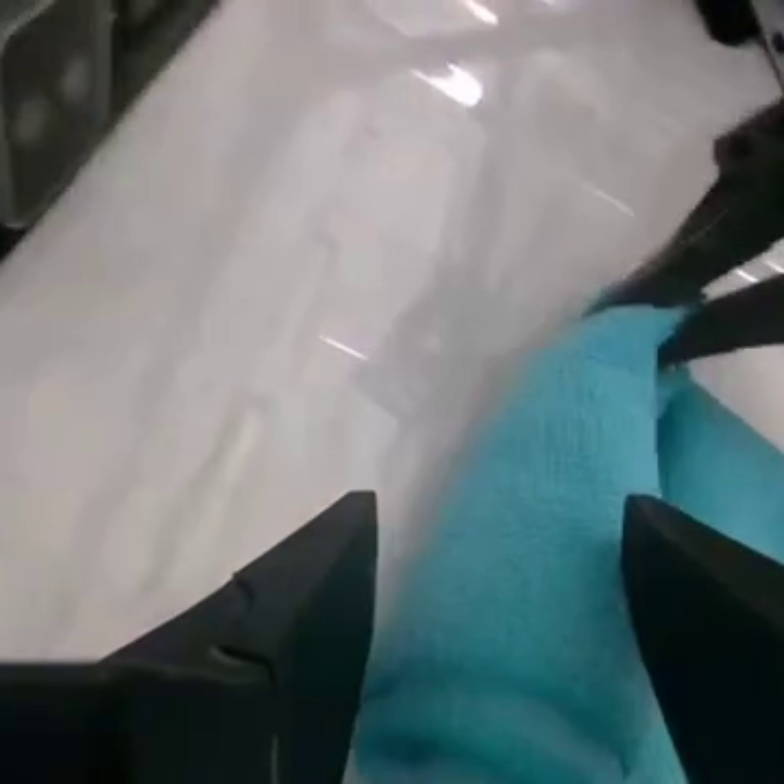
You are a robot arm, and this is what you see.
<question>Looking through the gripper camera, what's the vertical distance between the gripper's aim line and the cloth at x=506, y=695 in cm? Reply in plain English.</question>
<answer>2.4cm down in the wrist view.</answer>
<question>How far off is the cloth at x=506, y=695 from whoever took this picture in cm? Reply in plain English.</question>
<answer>10.6cm, roughly.</answer>
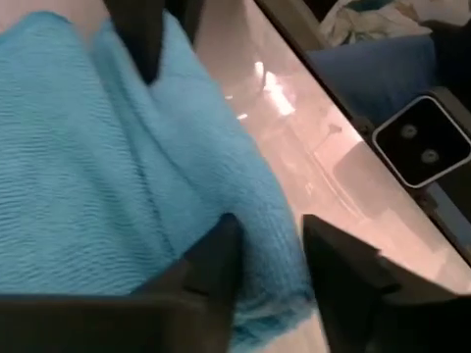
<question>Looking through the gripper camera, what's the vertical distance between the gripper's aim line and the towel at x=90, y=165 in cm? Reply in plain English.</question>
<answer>1.7cm up in the wrist view.</answer>
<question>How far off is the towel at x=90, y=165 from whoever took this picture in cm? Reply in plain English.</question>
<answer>12.7cm, roughly.</answer>
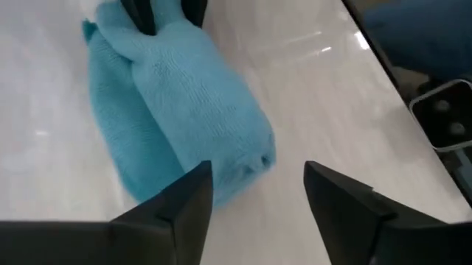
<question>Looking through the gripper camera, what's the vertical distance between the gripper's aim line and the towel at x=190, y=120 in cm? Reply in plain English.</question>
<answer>1.8cm up in the wrist view.</answer>
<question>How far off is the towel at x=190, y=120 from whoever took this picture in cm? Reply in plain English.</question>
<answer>12.9cm, roughly.</answer>
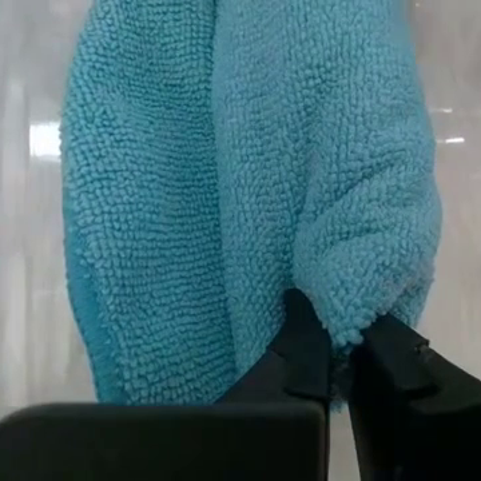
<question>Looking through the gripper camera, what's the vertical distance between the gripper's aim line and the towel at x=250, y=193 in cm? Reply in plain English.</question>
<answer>2.8cm up in the wrist view.</answer>
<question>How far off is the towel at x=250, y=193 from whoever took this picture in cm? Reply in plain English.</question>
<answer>11.8cm, roughly.</answer>
